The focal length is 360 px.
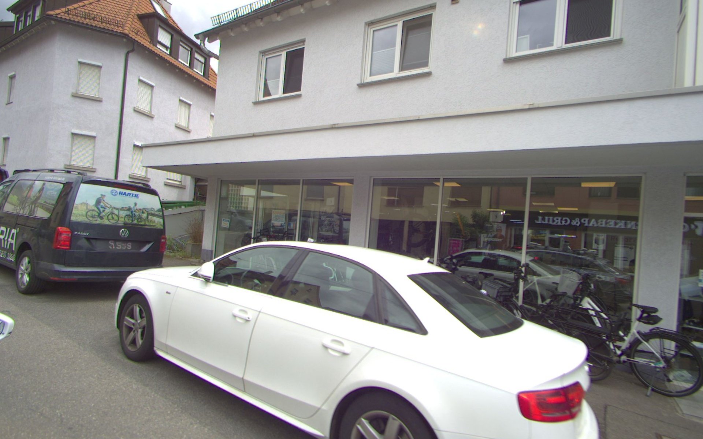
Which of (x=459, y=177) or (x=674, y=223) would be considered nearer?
(x=674, y=223)

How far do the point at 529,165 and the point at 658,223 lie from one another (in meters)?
1.79

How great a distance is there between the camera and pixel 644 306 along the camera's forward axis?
4.90 m

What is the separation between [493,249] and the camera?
6170 mm

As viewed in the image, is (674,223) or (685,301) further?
(685,301)

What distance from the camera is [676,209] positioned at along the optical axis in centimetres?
477

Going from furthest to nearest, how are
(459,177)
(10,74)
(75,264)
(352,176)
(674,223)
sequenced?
(10,74) → (352,176) → (459,177) → (75,264) → (674,223)

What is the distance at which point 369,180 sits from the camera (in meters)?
7.26

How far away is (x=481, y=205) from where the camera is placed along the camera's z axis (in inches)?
521

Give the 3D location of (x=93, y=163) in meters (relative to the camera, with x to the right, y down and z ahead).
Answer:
(-11.28, -2.77, 15.70)

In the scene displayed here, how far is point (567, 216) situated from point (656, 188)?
1038 cm

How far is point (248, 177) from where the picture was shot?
9.14 meters

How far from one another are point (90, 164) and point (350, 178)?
1405cm

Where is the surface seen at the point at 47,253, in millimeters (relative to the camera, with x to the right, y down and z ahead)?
(-4236, 319, 5014)

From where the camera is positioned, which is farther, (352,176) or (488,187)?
(488,187)

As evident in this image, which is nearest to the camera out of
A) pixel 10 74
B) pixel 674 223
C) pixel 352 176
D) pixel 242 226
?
pixel 674 223

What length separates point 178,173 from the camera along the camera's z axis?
9.76 meters

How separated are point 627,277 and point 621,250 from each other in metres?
0.70

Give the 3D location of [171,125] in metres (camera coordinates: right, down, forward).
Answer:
(-9.40, -5.18, 18.67)

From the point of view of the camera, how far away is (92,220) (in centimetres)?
526

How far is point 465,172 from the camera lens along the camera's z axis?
6.27 metres

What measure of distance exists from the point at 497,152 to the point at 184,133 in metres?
19.0

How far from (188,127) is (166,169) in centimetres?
1182
